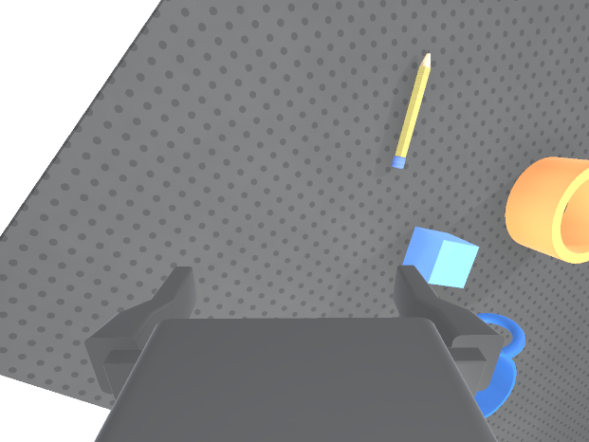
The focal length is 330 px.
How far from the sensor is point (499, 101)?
29.7 centimetres

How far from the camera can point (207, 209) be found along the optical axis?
25.1 cm

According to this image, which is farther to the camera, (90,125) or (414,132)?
(414,132)

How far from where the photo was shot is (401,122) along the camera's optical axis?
27.6 centimetres

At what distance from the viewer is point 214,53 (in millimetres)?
224

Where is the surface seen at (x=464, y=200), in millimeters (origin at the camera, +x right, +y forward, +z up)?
(163, 317, 19)

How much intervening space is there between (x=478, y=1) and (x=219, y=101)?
22.5cm

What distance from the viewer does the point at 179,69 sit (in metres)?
0.22

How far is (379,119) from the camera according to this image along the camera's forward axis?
0.27 meters

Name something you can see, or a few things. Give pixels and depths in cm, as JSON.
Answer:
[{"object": "block", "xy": [440, 257], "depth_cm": 27.6}, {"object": "pencil", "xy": [412, 112], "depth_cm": 26.6}]

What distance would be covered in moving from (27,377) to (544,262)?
50.2cm

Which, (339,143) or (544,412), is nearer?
(339,143)

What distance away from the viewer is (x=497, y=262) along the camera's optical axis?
1.154 feet

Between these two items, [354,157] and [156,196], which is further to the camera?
[354,157]

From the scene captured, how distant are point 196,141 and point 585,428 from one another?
2.237 feet

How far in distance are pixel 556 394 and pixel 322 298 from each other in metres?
0.40

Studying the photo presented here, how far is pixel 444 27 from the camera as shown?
0.865 feet

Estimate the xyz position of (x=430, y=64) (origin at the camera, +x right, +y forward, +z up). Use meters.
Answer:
(0.107, 0.260, 0.124)
